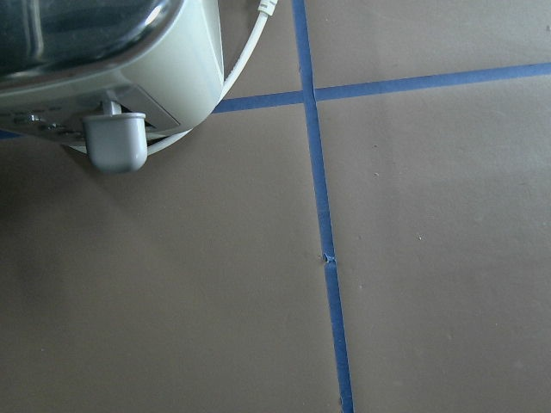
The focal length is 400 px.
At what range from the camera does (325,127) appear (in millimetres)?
323

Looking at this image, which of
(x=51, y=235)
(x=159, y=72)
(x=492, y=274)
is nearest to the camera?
(x=159, y=72)

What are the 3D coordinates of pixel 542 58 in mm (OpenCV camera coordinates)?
(222, -126, 331)

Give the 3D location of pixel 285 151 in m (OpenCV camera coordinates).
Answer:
(0.008, -0.047, 0.322)

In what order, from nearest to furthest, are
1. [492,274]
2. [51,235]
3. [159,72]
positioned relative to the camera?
[159,72], [51,235], [492,274]

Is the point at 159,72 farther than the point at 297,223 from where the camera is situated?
No

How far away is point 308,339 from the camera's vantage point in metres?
0.328

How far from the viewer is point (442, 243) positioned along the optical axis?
331 mm

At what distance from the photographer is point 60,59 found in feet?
0.464

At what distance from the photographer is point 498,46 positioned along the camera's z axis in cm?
32.9

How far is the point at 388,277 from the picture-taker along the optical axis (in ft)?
1.082

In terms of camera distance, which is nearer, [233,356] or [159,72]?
[159,72]

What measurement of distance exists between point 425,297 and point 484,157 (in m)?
0.125

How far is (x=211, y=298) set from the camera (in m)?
0.323

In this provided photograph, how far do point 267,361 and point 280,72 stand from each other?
0.234 metres

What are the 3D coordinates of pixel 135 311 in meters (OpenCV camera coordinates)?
(-0.112, 0.082, 0.320)

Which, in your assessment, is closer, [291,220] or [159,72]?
[159,72]

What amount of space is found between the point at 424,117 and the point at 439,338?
184 millimetres

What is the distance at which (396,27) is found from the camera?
0.324m

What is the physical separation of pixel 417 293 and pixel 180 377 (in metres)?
0.205

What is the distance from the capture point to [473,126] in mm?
330

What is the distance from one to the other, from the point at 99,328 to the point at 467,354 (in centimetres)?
30.2

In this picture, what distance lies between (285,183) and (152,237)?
0.375ft
